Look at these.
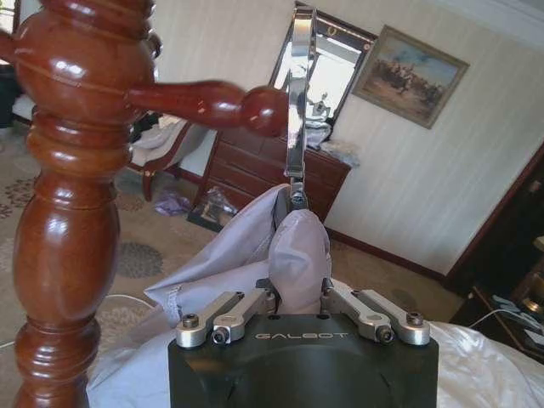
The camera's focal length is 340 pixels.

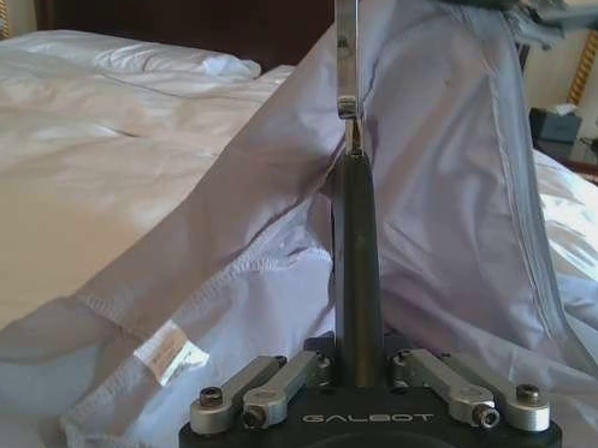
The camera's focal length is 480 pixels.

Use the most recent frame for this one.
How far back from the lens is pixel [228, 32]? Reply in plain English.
The depth is 1.85 meters.

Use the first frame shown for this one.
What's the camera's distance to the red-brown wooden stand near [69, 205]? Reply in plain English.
It's about 0.25 meters away.

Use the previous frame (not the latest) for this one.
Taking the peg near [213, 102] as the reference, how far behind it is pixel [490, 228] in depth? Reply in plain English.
It's 3.09 meters farther away.

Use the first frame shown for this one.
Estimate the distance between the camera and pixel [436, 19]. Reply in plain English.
2.80 meters, roughly.

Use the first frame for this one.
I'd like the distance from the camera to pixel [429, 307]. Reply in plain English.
I'd estimate 3.04 meters.

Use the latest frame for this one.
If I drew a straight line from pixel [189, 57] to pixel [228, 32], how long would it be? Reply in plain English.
It comes to 0.30 meters.

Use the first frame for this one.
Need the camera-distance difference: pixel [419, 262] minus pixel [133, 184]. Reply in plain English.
The gap is 0.65 meters.

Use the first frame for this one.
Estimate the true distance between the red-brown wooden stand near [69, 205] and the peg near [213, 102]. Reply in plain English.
Approximately 0.15 meters.

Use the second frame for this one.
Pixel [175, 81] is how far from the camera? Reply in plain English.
Depth: 1.11 meters.

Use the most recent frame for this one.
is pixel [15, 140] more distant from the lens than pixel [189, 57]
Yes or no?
No

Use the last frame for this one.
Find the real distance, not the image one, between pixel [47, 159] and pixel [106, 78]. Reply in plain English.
Around 0.40 meters.

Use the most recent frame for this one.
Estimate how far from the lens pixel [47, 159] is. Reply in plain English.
Pixel [47, 159] sits about 0.71 meters away.

